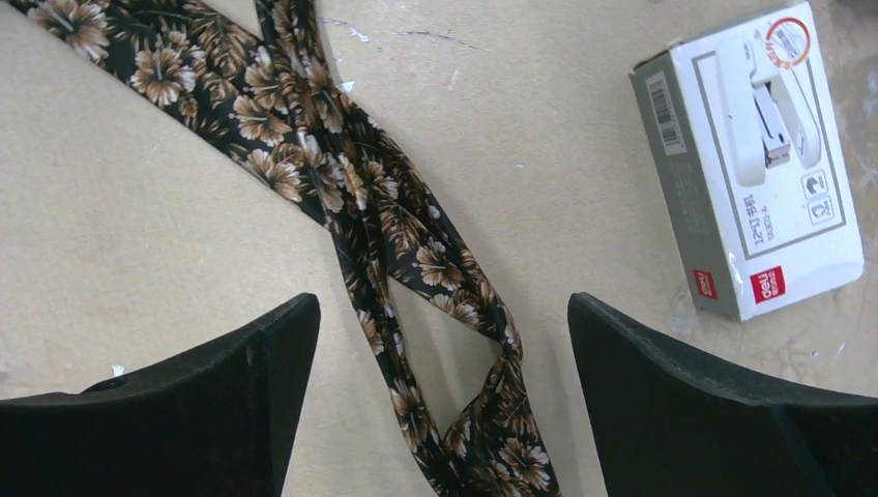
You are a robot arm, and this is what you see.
### Is the claim 'the long brown flower-print fabric necktie is not on the left side of the photo' correct?
No

### From the camera's view, which side of the gripper is the long brown flower-print fabric necktie on, left or right?
Left

